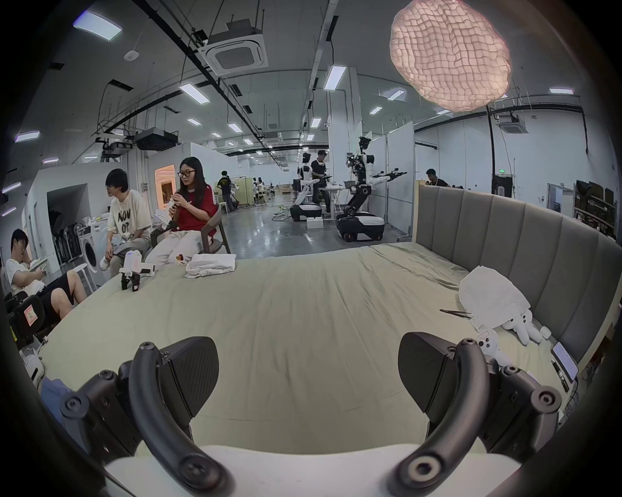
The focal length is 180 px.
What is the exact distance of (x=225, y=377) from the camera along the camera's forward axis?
0.984ft

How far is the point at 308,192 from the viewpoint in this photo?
3.919 m

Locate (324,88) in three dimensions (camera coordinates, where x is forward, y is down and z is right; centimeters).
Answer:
(344.0, -399.7, 32.6)

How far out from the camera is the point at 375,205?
12.299 feet

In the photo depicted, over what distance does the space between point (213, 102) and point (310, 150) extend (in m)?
4.155

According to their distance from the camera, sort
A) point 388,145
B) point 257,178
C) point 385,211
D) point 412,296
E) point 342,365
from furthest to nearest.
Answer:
point 257,178
point 385,211
point 388,145
point 412,296
point 342,365

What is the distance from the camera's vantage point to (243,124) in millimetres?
6008

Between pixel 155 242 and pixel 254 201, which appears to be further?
pixel 254 201

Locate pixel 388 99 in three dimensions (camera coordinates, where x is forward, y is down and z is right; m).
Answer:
(5.038, -5.640, 2.913)

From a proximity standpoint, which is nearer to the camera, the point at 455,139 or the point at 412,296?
the point at 412,296

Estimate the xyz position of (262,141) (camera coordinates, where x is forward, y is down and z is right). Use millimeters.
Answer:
(6555, -4394, -1995)

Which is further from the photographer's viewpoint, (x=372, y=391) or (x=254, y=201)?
(x=254, y=201)

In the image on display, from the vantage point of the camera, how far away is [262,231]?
11.747 ft

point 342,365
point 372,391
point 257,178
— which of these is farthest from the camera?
point 257,178

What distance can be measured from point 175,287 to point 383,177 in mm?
2523

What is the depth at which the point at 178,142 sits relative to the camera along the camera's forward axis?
496.4 cm

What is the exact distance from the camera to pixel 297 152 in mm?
6624

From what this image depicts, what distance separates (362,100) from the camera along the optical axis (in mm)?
5043

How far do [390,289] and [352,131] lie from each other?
5.931 metres

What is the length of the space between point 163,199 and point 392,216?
761.1 centimetres

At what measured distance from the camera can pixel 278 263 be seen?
0.856m

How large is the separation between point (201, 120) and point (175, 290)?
772.3 cm

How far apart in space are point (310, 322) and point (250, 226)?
3.906 m
